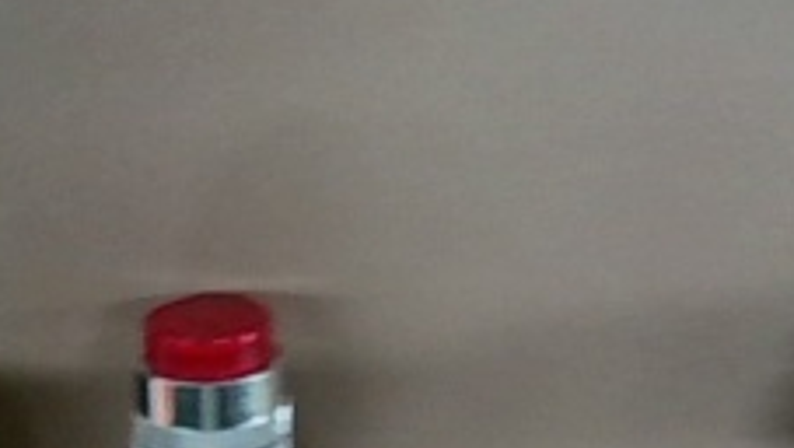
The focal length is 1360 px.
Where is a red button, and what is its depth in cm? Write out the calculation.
Pixel: (208, 341)
Edges: (145, 339), (274, 339)
Apparent size = 274 - 145 = 129 px
True size ≈ 2.2 cm
Distance from the camera = focal length * true size / apparent size = 1360 * 2.2 / 129 = 23.2 cm
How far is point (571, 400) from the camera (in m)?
0.259
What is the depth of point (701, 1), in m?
0.241
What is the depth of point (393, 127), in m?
0.246
